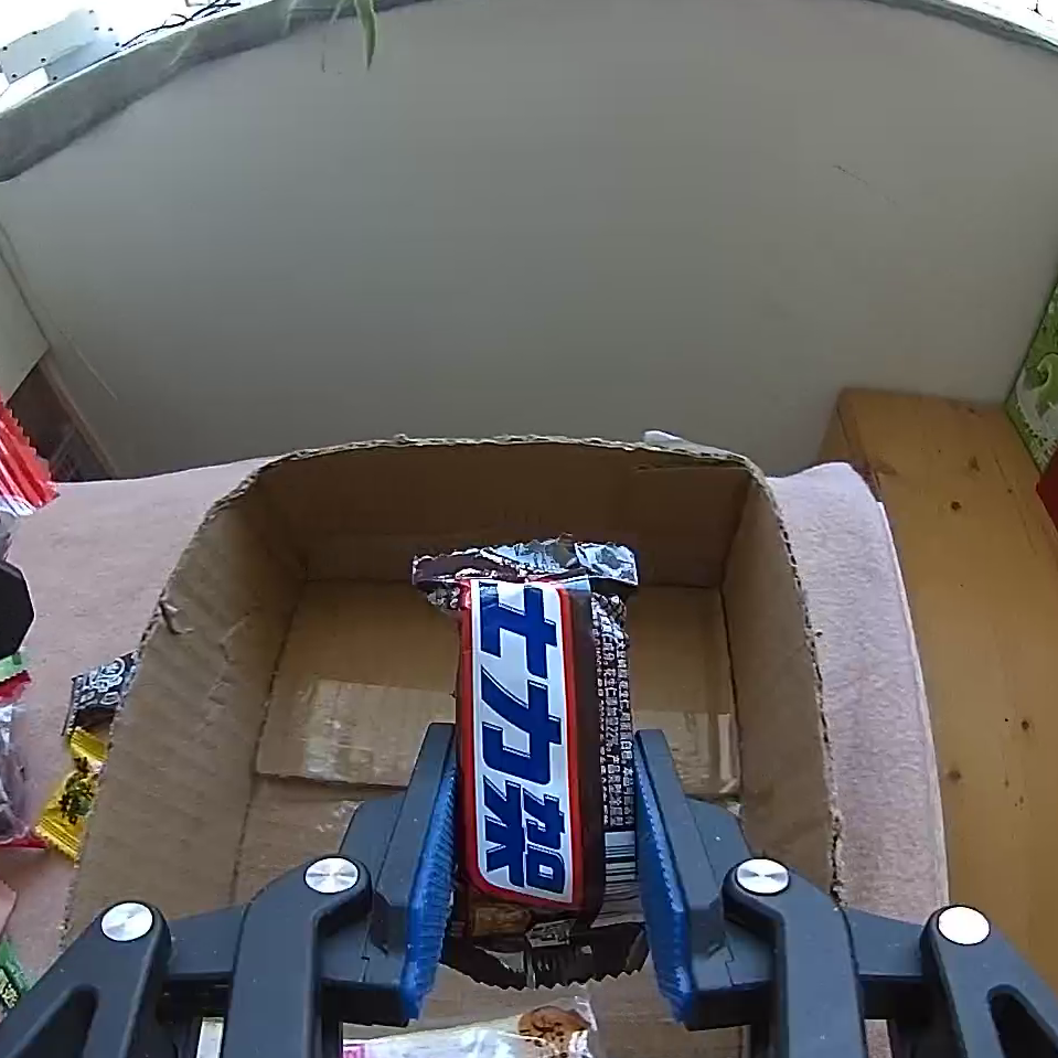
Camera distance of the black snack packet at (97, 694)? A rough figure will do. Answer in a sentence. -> Along the camera's viewing axis, the black snack packet at (97, 694) is 219 millimetres out.
